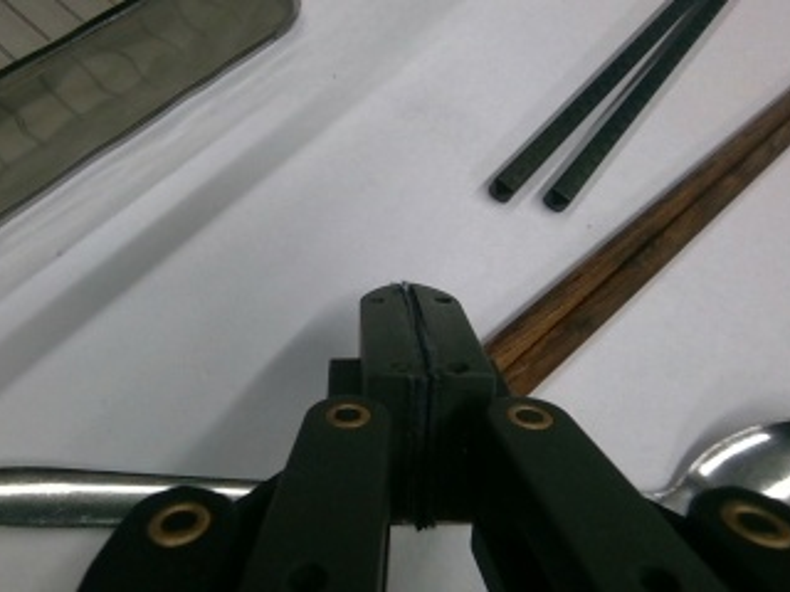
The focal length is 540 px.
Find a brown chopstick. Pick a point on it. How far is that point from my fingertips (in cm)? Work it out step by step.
Where the fingertips would meet: pixel (403, 331), depth: about 11.4 cm
Brown chopstick: pixel (551, 326), depth: about 12.4 cm
Forward = object depth - fingertip depth = 12.4 - 11.4 = 1.0 cm
Right of the fingertips: about 3.5 cm
Down from the fingertips: about 0.0 cm
Distance = sqrt(forward^2 + right^2 + down^2) = sqrt(1.0^2 + 3.5^2 + 0.0^2) = 3.6 cm
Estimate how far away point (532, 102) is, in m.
0.152
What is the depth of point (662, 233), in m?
0.139
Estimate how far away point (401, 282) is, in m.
0.125
